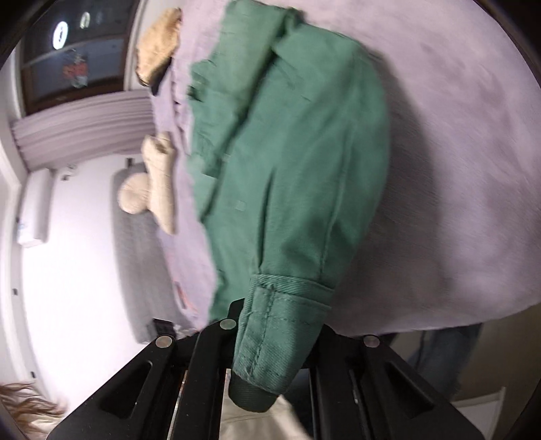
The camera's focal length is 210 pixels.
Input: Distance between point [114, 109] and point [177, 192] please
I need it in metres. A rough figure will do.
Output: 1.71 metres
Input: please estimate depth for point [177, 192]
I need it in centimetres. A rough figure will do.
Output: 71 centimetres
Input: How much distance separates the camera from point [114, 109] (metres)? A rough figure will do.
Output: 1.38 metres
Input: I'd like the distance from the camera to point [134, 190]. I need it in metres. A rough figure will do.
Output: 1.50 metres
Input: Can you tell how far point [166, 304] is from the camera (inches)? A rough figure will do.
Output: 53 inches
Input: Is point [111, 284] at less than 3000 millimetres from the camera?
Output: yes
